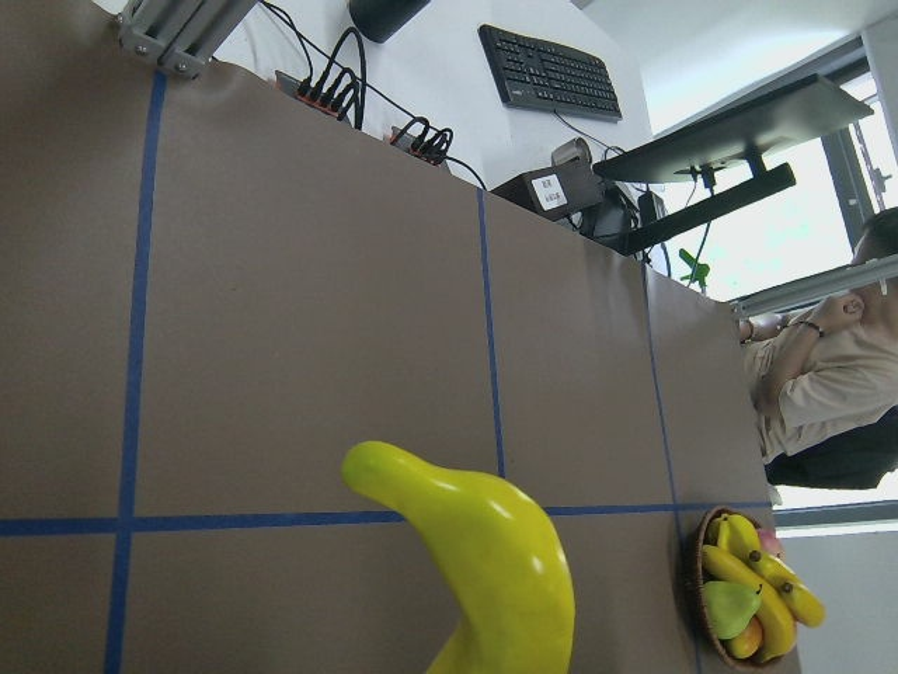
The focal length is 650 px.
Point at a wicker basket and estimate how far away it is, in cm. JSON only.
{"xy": [696, 576], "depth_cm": 99.8}
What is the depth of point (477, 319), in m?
0.78
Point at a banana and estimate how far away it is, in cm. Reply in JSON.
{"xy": [778, 624], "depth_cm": 95.9}
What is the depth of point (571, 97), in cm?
130.1
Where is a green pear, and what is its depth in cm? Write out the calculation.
Location: (731, 603)
Edge pixels: (708, 612), (760, 601)
Size in pixels = sqrt((760 - 708)^2 + (612 - 601)^2) = 53 px
Actual size ≈ 7.5 cm
Distance from the camera = focal length * actual size / size in pixels = 650 * 7.5 / 53 = 92.0 cm
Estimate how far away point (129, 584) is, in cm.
43.5
